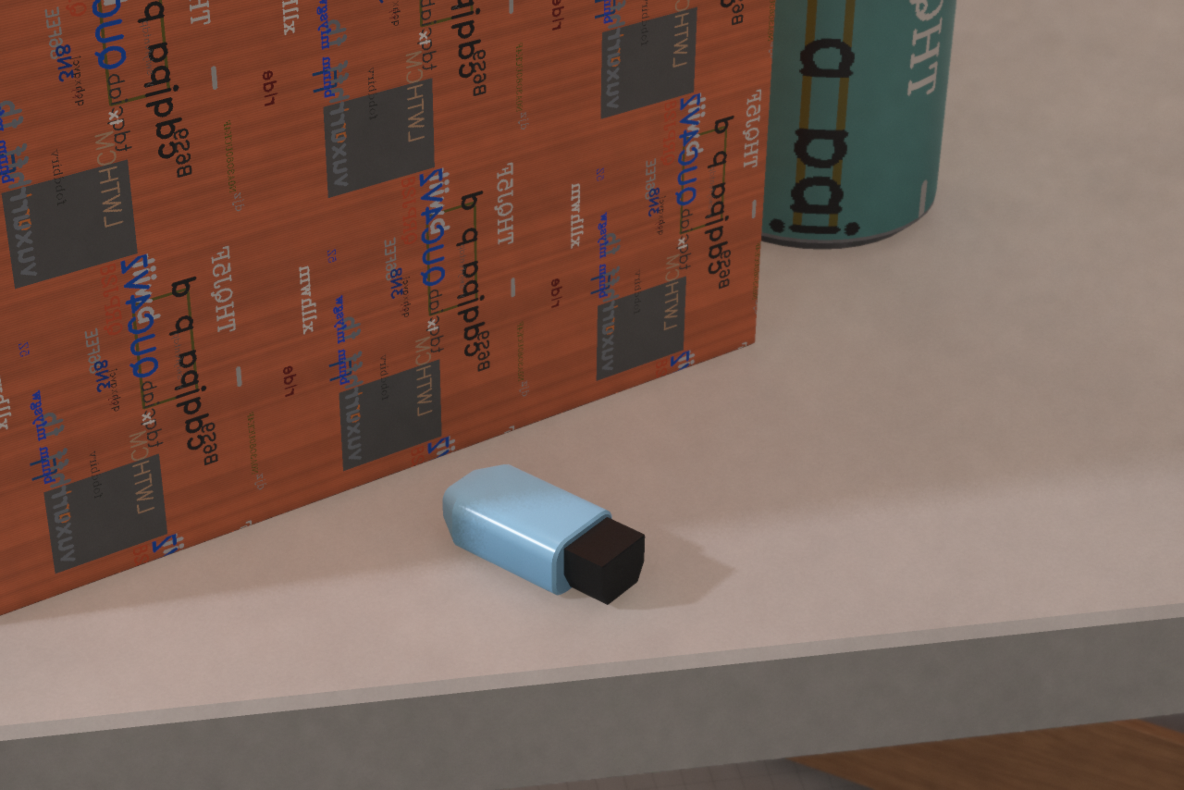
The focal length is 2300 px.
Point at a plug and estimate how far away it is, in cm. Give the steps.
Pixel: (543, 533)
Edges: (447, 489), (638, 578)
Span in the image = sqrt((638 - 447)**2 + (578 - 489)**2) = 211 px
Physical span ~ 4.5 cm
Distance = focal length * physical span / span in the image = 2300 * 4.5 / 211 = 49.1 cm
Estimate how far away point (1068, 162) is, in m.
0.64
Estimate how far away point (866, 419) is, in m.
0.52
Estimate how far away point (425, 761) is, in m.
0.45
